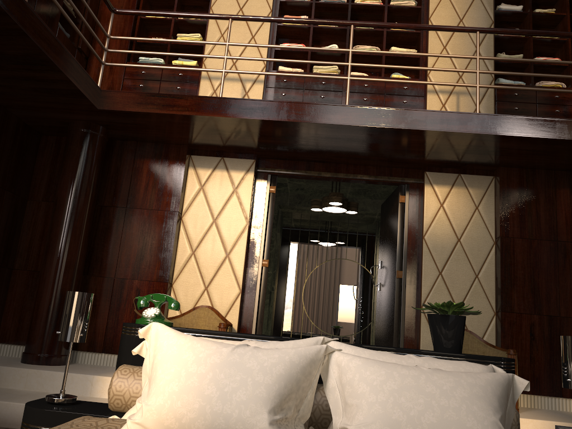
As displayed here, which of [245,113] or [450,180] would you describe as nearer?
[245,113]

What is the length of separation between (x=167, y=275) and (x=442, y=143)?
246 centimetres

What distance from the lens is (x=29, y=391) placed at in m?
3.29

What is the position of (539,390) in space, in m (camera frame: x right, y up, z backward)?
(1.94, -1.35, -3.80)

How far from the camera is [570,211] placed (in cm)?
410

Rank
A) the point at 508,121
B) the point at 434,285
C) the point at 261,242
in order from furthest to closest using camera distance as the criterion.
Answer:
the point at 261,242 > the point at 434,285 > the point at 508,121

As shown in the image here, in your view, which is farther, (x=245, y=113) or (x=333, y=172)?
(x=333, y=172)

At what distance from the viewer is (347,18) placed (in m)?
4.90

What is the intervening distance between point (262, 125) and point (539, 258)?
249cm

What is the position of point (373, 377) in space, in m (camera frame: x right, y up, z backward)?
(0.22, -0.40, -1.22)

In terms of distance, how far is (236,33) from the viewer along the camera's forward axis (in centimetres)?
473

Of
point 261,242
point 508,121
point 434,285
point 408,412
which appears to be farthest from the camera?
point 261,242

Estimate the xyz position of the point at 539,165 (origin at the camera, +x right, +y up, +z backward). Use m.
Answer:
(2.10, 0.41, -4.11)

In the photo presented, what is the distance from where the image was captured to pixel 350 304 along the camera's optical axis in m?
5.99

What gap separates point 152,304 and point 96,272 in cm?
56

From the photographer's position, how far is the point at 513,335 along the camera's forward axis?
3900mm

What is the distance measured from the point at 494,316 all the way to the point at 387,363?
3.15 meters

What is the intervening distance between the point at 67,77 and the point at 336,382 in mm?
2913

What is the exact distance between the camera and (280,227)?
608cm

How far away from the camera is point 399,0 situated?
4916 millimetres

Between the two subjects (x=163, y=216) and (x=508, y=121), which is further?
(x=163, y=216)

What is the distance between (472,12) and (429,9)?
0.40 m

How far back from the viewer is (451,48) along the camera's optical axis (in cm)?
459
